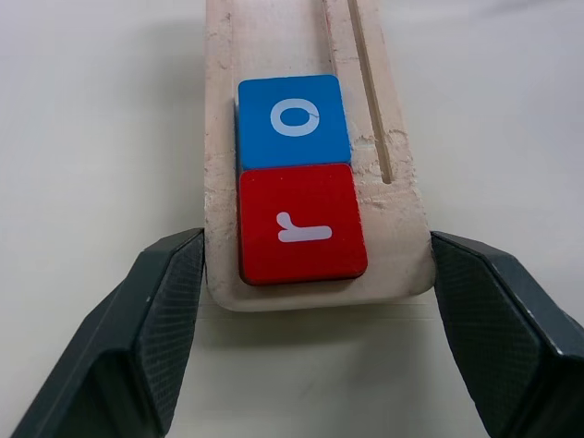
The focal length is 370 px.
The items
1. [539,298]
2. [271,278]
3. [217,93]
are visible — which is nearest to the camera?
[539,298]

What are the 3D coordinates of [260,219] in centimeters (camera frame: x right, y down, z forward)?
(-0.8, 0.0, 9.3)

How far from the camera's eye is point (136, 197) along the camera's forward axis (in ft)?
0.430

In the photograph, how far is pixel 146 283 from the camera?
0.067m

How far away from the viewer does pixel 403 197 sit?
10.4cm

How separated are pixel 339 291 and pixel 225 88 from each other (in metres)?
0.078

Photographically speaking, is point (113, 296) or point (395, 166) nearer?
point (113, 296)

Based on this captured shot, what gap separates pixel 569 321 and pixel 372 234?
0.047 metres

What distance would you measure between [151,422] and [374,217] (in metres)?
0.071

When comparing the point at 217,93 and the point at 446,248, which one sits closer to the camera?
the point at 446,248

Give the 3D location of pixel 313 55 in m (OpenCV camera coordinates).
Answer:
(0.008, -0.058, 0.130)

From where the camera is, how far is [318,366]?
10.6cm

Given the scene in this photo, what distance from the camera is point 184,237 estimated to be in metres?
0.090

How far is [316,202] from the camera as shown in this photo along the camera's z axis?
0.315 ft

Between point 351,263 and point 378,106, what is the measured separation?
5.6cm

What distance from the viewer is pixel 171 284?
0.234 feet

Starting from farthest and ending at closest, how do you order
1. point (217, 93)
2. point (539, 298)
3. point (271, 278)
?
1. point (217, 93)
2. point (271, 278)
3. point (539, 298)

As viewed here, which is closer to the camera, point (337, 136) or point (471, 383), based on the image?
point (471, 383)

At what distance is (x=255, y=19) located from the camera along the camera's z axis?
13.7cm

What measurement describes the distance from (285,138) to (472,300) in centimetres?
6.4

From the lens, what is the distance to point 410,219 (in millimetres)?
101

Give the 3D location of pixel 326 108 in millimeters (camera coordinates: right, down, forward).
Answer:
(10, -33, 110)
